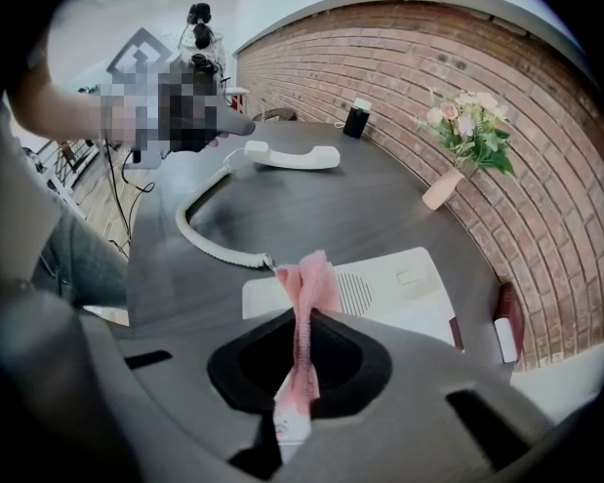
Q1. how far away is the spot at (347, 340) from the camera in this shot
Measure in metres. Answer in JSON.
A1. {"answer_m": 0.064}

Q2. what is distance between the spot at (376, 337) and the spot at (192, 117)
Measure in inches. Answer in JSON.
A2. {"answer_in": 10.0}

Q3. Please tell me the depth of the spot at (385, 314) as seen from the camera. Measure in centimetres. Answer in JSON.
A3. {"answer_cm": 11.5}

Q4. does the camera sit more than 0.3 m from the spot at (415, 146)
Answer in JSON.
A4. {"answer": true}

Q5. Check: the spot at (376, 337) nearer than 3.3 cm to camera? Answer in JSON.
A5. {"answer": false}

